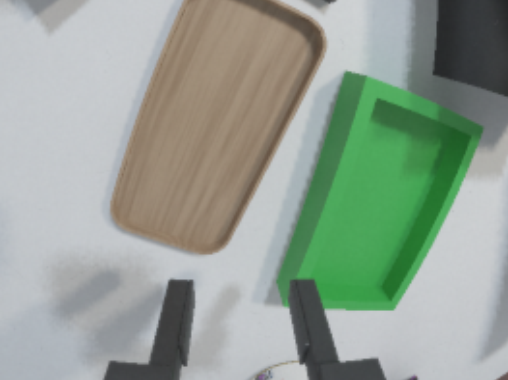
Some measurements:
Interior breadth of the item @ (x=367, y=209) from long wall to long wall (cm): 6.8
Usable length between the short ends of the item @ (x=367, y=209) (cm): 11.8
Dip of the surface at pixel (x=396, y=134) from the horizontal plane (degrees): 0
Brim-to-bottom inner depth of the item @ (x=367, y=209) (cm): 1.6
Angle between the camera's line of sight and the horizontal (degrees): 63
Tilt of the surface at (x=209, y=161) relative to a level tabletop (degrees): 0
